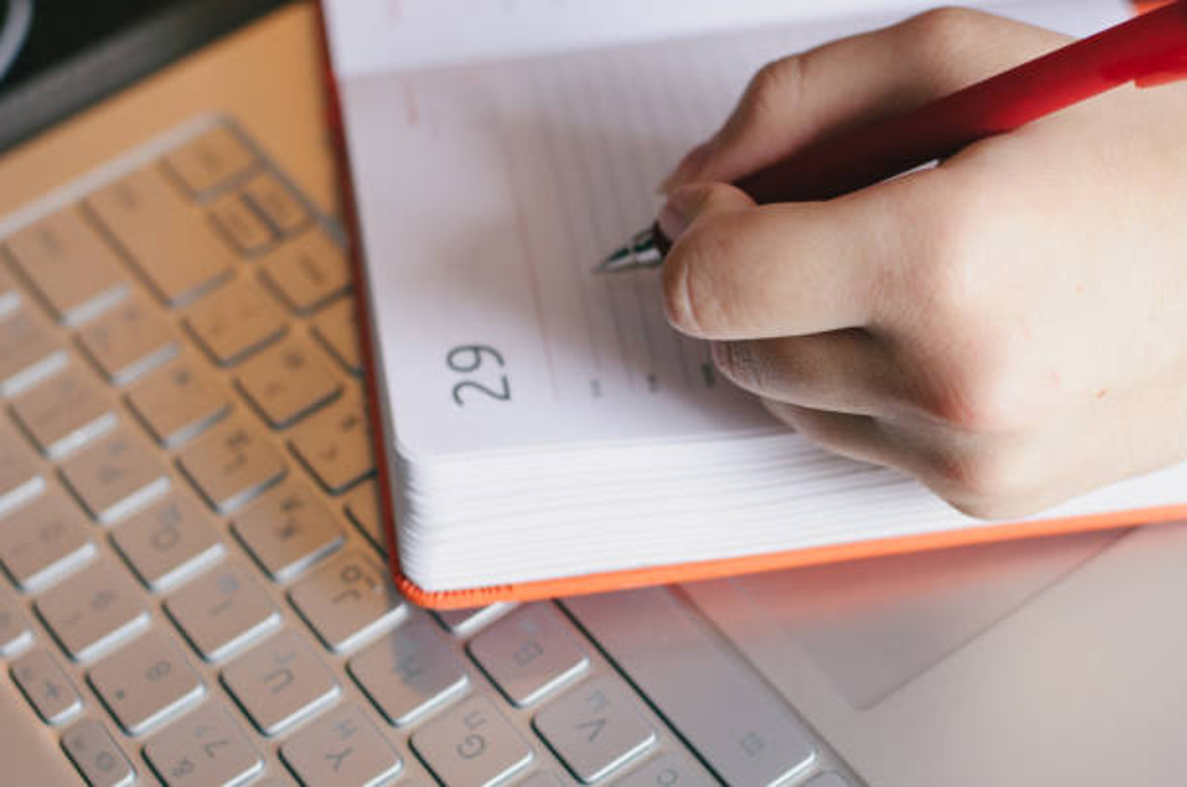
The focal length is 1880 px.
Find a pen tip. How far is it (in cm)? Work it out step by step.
Location: (633, 254)
Edges: (594, 272), (656, 245)
Size in pixels = √((656 − 594)² + (272 − 245)²) = 68 px
Actual size ≈ 1.1 cm
Depth = focal length × actual size ÷ size in pixels = 1880 × 1.1 ÷ 68 = 30.4 cm
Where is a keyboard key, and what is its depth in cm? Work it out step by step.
Location: (161, 235)
Edges: (111, 185), (214, 285)
Size in pixels = √((214 − 111)² + (285 − 185)²) = 144 px
Actual size ≈ 2.5 cm
Depth = focal length × actual size ÷ size in pixels = 1880 × 2.5 ÷ 144 = 32.6 cm
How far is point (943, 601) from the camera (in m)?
0.29
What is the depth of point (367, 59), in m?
0.33
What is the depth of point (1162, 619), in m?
0.29
